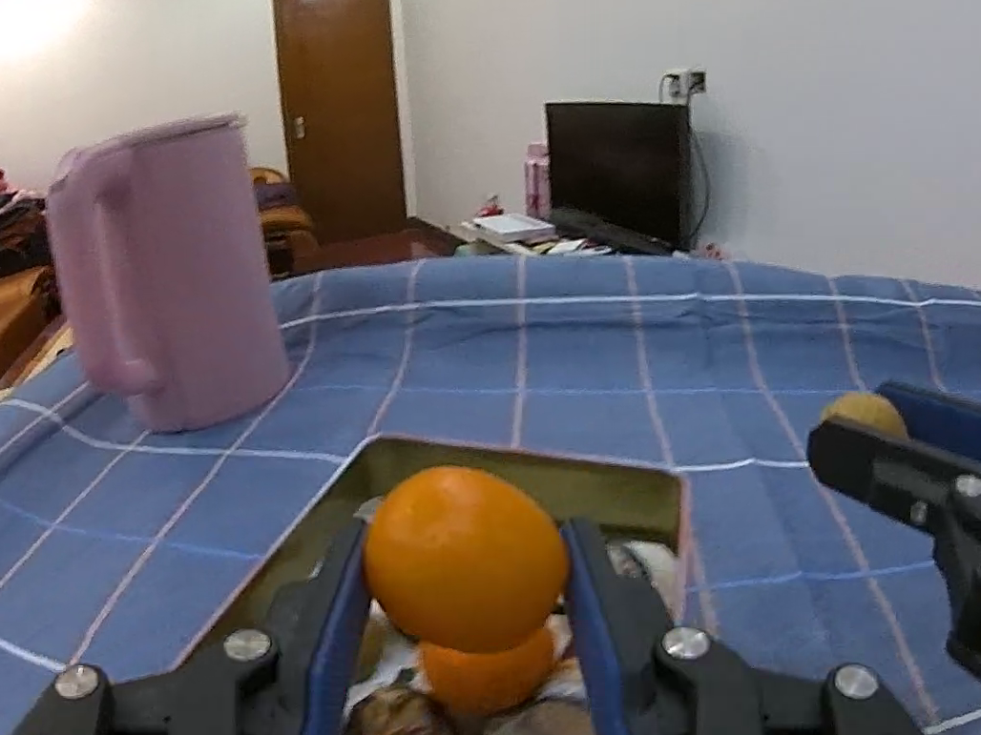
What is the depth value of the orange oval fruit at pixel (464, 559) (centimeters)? 9.5 centimeters
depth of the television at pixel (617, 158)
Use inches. 68.3 inches
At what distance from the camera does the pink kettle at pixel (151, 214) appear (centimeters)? 31.9 centimeters
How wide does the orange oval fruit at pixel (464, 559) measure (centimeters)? 3.7 centimeters
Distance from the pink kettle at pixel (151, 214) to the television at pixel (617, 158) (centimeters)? 169.5 centimeters
